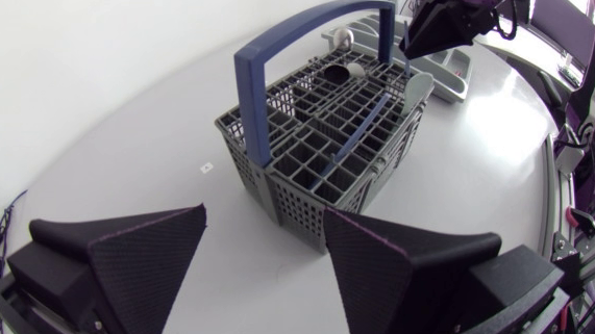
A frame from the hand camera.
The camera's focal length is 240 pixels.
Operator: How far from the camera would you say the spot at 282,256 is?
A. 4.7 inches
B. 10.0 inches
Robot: B
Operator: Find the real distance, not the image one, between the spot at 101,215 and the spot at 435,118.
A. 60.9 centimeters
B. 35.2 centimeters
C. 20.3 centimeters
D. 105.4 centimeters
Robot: A
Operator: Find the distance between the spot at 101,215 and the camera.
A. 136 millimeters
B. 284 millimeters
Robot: B
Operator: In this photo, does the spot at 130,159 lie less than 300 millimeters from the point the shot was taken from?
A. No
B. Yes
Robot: A
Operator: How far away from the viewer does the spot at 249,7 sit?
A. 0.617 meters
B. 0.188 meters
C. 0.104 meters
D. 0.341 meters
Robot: A
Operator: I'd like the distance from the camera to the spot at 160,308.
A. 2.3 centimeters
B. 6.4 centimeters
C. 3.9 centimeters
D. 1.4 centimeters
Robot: B
